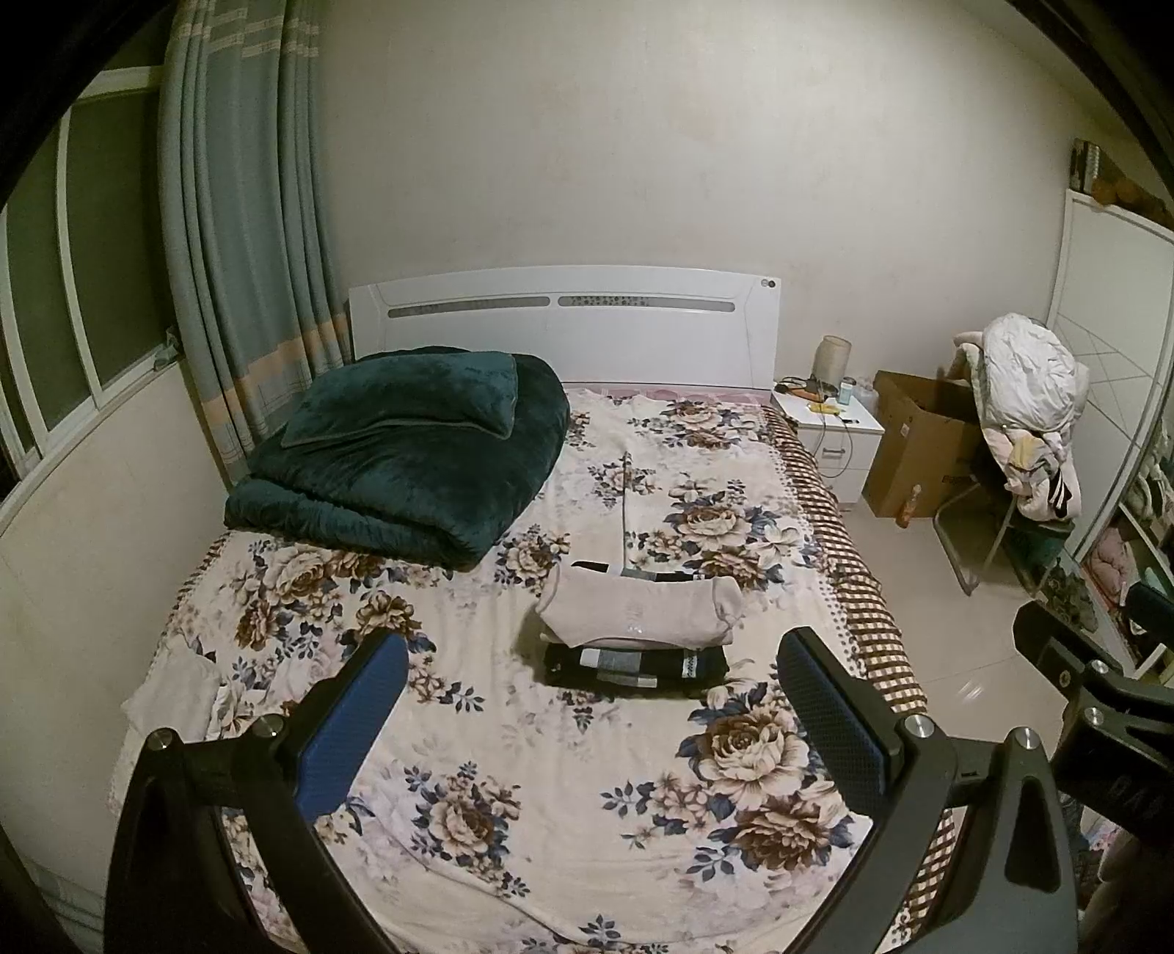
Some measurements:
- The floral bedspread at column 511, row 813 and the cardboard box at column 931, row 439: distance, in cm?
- 193.6cm.
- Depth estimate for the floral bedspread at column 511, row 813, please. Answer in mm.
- 542mm.
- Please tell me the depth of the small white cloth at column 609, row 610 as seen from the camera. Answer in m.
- 0.715m.
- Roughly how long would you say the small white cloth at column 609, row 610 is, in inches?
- 13.0in.
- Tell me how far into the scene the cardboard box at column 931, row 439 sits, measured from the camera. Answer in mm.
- 1471mm.
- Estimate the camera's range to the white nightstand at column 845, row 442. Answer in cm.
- 155.4cm.
